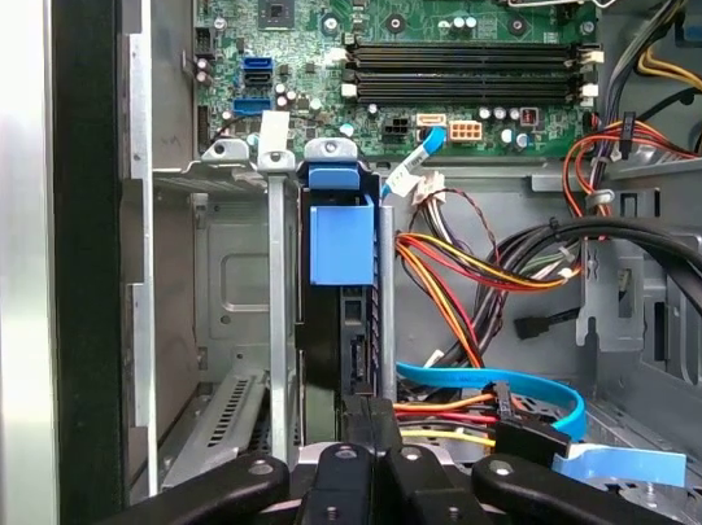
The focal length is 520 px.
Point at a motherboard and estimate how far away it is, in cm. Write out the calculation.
Position in the image: (358, 18)
Endpoints: (195, 29), (596, 29)
Size in pixels = 596 - 195 = 401 px
Actual size ≈ 24.3 cm
Depth = focal length × actual size / size in pixels = 520 × 24.3 / 401 = 31.5 cm
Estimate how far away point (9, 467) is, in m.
0.32
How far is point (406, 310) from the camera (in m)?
0.33
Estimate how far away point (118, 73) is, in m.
0.15
